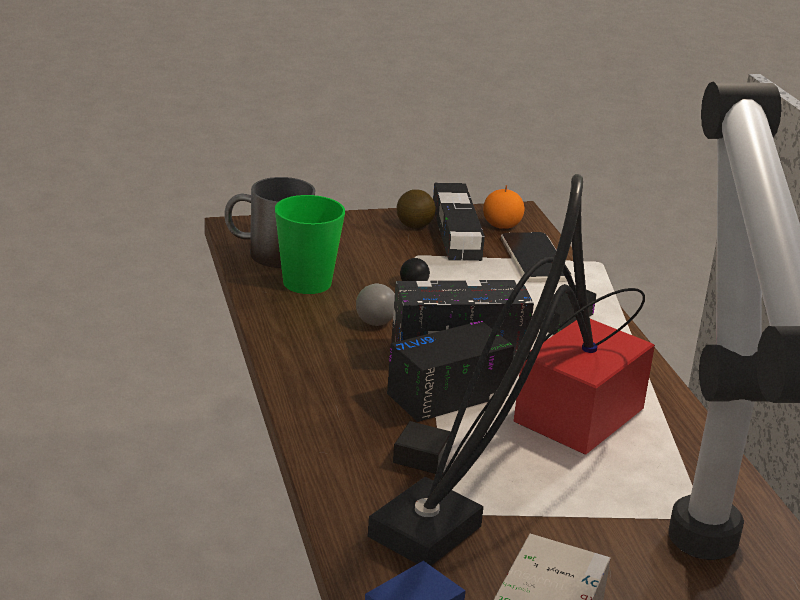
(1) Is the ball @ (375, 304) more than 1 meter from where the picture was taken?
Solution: Yes.
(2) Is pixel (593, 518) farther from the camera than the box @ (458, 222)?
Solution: No.
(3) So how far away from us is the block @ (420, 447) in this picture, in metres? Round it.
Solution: Around 1.5 meters.
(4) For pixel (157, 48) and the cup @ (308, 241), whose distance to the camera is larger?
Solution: Pixel (157, 48).
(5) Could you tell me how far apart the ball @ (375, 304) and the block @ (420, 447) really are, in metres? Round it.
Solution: Around 0.3 meters.
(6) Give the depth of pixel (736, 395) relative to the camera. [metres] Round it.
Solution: Around 1.3 meters.
